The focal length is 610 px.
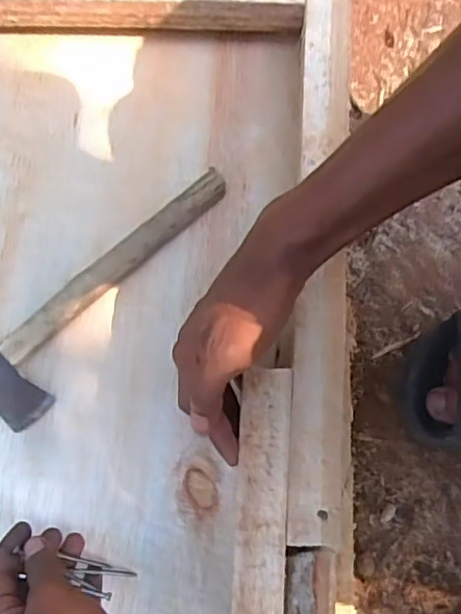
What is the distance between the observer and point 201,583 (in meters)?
0.42

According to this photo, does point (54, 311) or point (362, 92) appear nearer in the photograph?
point (54, 311)

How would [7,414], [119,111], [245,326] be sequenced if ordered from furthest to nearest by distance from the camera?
[119,111]
[7,414]
[245,326]

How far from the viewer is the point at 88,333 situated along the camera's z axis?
0.50 m

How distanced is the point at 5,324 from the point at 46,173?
0.468ft

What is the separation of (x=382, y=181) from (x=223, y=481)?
0.24m

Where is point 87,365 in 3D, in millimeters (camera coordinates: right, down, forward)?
(-116, 49, 489)

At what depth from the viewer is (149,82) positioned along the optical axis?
0.59 metres

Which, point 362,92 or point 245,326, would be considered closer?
point 245,326

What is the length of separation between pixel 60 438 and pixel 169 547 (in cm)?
12.2

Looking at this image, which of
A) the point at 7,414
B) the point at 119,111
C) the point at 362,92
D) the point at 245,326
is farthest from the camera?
the point at 362,92

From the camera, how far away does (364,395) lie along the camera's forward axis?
53.8 centimetres

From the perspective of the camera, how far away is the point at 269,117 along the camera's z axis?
1.886ft

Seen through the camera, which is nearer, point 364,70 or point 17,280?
point 17,280

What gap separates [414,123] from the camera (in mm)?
352

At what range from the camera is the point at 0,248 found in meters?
0.52

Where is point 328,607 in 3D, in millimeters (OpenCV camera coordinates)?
(63, 193, 368)

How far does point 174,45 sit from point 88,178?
144 mm

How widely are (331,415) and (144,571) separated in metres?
0.18

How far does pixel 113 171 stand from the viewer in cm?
55.7

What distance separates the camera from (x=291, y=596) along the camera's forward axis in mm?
387

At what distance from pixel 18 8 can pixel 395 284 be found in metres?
0.41

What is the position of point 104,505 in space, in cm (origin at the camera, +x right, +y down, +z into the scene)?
(-9.8, 15.4, 45.1)
